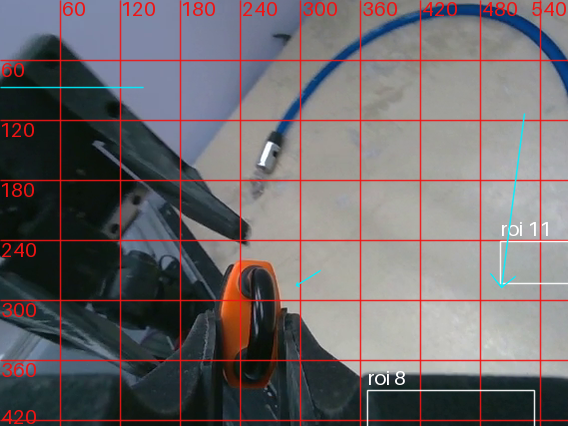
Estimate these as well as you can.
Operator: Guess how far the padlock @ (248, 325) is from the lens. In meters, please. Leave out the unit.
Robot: 0.114
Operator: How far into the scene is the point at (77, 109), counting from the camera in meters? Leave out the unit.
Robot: 0.186
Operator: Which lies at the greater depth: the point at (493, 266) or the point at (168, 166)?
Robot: point at (493, 266)
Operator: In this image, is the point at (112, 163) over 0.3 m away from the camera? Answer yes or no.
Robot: no
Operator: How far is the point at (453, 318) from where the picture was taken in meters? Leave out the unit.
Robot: 0.400
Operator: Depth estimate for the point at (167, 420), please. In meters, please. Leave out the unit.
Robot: 0.031
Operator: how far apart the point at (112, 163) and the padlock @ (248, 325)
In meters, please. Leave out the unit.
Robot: 0.149
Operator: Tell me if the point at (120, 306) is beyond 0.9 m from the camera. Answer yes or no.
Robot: no
